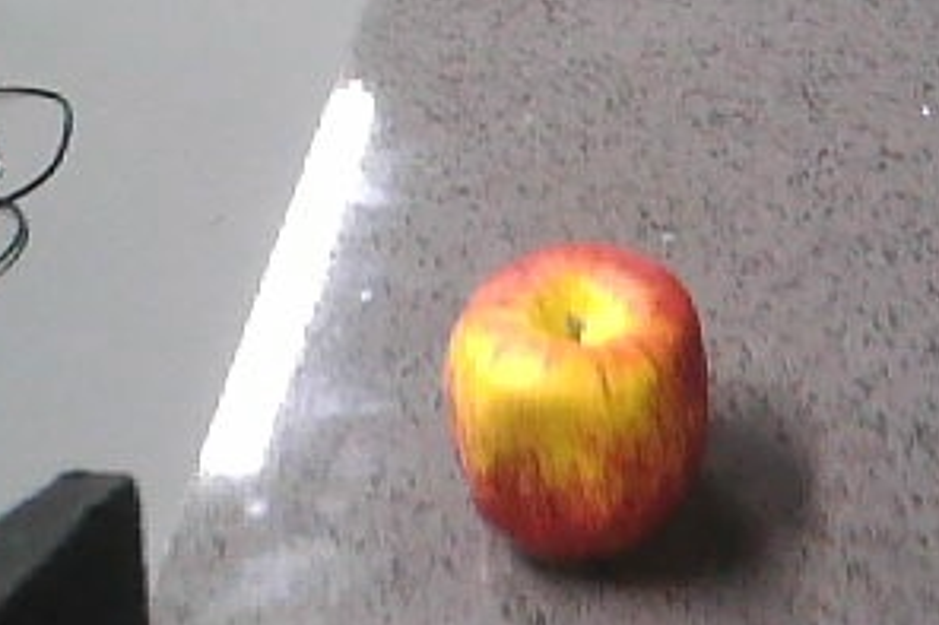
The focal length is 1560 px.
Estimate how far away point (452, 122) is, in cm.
56.2
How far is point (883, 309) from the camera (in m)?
0.479
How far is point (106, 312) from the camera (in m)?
1.727
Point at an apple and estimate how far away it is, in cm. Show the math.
Location: (578, 369)
Edge pixels: (575, 245), (575, 559)
Size in pixels = 559 - 245 = 314 px
Physical size: about 8.0 cm
Distance from the camera = focal length * physical size / size in pixels = 1560 * 8.0 / 314 = 39.7 cm
